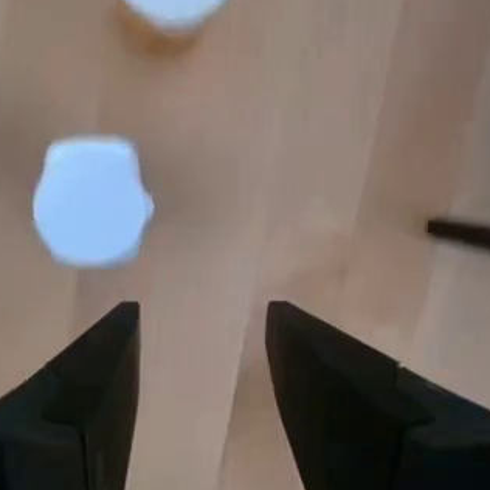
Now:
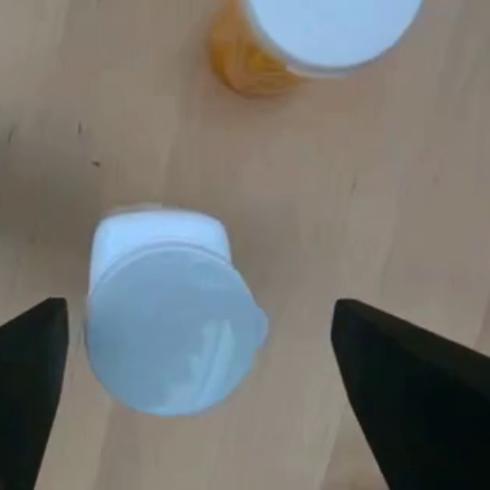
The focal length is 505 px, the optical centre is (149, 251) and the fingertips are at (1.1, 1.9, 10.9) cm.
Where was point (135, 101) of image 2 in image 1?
[70, 65]
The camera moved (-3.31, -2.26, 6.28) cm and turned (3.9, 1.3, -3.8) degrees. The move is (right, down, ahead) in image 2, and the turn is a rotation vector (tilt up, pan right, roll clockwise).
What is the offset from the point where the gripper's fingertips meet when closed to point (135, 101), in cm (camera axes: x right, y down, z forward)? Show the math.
Same point in image 1: (70, 65)
Lens distortion: small
Without the rotation = (70, 65) rotated by (-3.9, -1.3, 3.8) degrees = (71, 97)
Parallax in x = 71 − 135 = -64 px
Pixels from centre = 71 − 149 = -78 px
Depth = (focal length × move right − pixels from centre × move ahead) ÷ parallax = (505 × (-3.31) − (-78) × 6.28) ÷ (-64) = (-1671.55 − (-489.84)) ÷ (-64) = -1181.71 ÷ (-64) = 18.5 cm
Right of the camera = (x − centre x) × depth ÷ focal length = (135 − 149) × 18.5 ÷ 505 = -0.5 cm
Down from the camera = (y − centre y) × depth ÷ focal length = (101 − 251) × 18.5 ÷ 505 = -5.5 cm
Offset = (right, down, depth) − fingertips = (-0.5, -5.5, 18.5) − (1.1, 1.9, 10.9) = (-1.6, -7.4, 7.6) cm
If I closed now, would that point be between the fingertips? no
